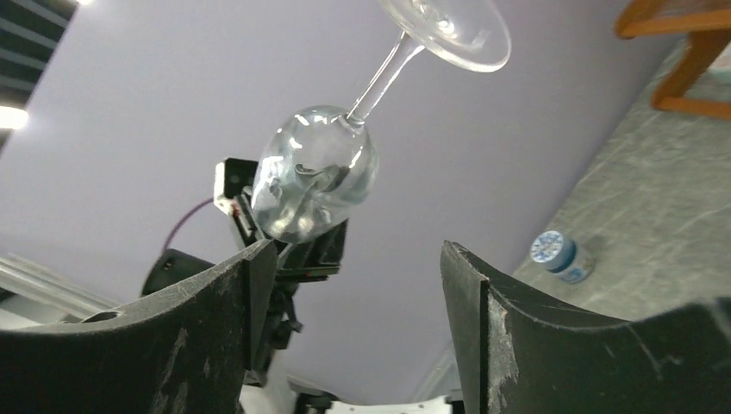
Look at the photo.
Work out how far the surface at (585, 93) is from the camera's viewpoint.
0.698 m.
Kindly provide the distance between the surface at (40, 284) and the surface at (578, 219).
0.929 m.
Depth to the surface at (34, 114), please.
0.582 m.
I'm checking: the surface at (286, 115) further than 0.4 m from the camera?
Yes.
